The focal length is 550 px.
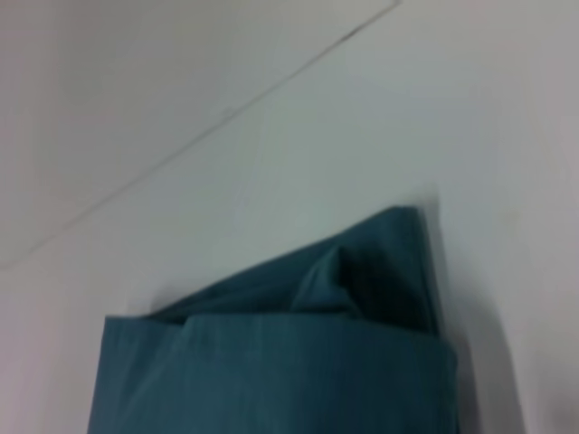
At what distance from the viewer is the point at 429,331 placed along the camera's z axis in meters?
0.23

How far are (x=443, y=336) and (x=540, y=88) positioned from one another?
11.5 centimetres

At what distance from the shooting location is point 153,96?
0.50 m

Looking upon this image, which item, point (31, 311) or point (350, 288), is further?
point (31, 311)

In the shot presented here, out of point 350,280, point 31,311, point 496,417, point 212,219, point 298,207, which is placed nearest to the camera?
point 496,417

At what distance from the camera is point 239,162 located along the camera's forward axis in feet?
1.24

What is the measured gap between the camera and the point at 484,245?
0.23 m

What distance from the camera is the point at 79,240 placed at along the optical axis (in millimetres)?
521

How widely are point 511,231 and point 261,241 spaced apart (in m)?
0.15

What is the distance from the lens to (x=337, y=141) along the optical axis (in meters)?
0.32

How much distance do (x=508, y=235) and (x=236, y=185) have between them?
0.635ft

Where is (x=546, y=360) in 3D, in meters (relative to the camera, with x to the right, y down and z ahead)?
(0.093, 0.052, 0.205)

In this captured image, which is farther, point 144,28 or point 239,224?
point 144,28

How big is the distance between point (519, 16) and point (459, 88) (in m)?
0.04

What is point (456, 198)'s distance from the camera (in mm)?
251

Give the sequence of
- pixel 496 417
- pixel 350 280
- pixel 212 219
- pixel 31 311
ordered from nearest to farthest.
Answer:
pixel 496 417 → pixel 350 280 → pixel 212 219 → pixel 31 311

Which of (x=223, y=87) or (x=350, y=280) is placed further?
(x=223, y=87)

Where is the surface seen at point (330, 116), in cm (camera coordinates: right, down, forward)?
(2.1, -6.1, 32.5)

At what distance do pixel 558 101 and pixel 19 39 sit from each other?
0.87m

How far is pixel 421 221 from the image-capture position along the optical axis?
0.26 meters

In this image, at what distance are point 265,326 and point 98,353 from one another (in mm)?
257

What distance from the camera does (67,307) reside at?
0.50 meters

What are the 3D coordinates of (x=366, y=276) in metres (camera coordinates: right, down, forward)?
(0.033, 0.026, 0.253)
